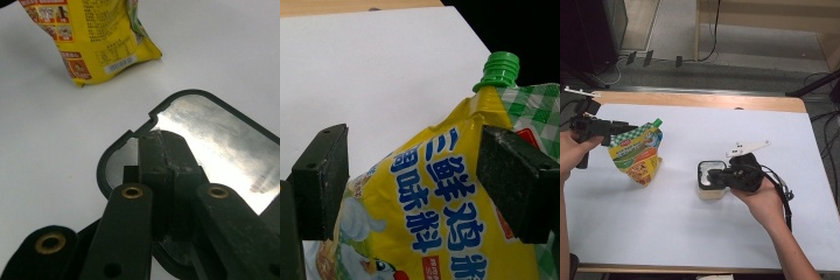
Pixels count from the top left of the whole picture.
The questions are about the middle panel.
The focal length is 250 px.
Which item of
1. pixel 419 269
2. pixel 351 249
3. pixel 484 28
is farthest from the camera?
pixel 484 28

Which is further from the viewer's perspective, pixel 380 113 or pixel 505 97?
pixel 380 113

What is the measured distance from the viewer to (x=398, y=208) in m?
0.15

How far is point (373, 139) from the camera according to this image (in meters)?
0.29

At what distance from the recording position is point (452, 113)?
0.15 m

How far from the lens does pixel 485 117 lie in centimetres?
12.4

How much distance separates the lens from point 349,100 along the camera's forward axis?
0.30 m

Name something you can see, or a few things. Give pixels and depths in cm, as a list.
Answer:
- green cap [498, 69]: 12.8 cm
- pouch [433, 210]: 13.7 cm

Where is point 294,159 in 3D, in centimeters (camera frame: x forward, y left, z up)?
(22.7, 11.9, -1.8)

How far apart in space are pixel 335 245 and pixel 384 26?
0.35m

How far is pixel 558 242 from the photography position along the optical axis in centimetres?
7.0

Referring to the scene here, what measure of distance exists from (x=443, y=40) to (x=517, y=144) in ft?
1.51

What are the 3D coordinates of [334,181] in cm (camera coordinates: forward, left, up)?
(8.4, 3.0, -1.4)

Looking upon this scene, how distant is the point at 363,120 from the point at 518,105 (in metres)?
0.21

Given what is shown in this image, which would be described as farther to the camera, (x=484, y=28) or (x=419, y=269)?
(x=484, y=28)

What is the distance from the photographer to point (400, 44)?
1.354 feet

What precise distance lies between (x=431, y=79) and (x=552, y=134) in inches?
12.94

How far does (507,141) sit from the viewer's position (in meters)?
0.09
